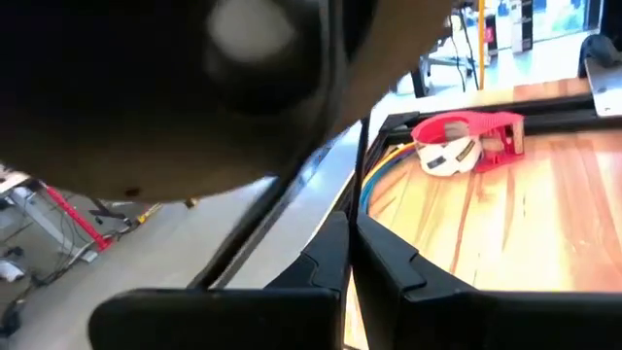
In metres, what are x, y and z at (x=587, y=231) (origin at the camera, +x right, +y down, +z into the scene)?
(0.257, 0.050, 0.291)

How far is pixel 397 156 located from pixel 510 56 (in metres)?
2.779

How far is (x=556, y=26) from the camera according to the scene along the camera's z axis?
254.8 centimetres

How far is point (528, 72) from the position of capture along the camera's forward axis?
2.270 metres

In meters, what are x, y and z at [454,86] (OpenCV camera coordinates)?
(1.080, -0.708, 2.403)

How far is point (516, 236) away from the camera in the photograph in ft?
1.027

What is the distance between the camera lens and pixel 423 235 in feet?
1.163

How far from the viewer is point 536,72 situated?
2226 mm

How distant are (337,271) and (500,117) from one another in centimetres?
40.9

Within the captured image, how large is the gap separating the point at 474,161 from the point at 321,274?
402 millimetres

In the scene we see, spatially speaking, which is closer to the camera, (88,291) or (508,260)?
(508,260)

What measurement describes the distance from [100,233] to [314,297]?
3032mm

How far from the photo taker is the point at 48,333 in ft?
5.570

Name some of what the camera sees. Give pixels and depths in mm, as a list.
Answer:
- red tape dispenser (466, 141): 392 mm

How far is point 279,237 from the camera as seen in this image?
1735 mm

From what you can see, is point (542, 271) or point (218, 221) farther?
point (218, 221)

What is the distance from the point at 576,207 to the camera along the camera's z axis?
1.039 feet

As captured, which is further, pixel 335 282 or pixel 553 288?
pixel 553 288
